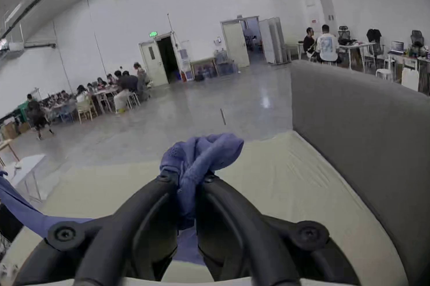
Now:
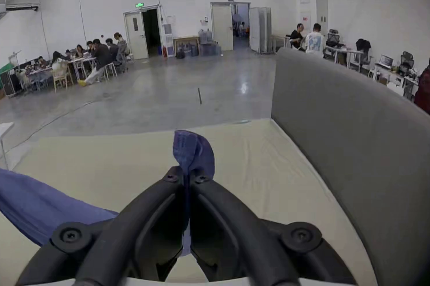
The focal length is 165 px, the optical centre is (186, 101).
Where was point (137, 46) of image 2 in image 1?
[156, 73]
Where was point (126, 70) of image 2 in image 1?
[148, 98]
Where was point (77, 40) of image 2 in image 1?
[97, 73]
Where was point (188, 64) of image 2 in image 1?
[208, 85]
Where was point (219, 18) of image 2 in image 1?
[231, 36]
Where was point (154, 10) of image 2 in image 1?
[168, 38]
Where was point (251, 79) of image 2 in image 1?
[271, 93]
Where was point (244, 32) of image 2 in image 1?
[258, 45]
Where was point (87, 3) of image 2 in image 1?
[103, 37]
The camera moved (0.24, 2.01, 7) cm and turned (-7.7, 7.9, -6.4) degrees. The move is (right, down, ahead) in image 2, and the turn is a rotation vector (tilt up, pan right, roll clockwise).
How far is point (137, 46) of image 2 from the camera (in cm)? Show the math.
Match in image 1: (156, 73)
Lens distortion: small
Without the rotation = (156, 73) rotated by (7.7, -7.9, 6.4) degrees = (135, 43)
Shift in y = 43 - 46 = -3 px, too small to triangulate
Estimated depth ≈ 642.0 cm
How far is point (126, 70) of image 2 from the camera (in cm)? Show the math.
Match in image 1: (148, 98)
Lens distortion: small
Without the rotation = (148, 98) rotated by (7.7, -7.9, 6.4) degrees = (124, 69)
Shift in x = 124 - 126 = -2 px, too small to triangulate
Estimated depth ≈ 519.4 cm
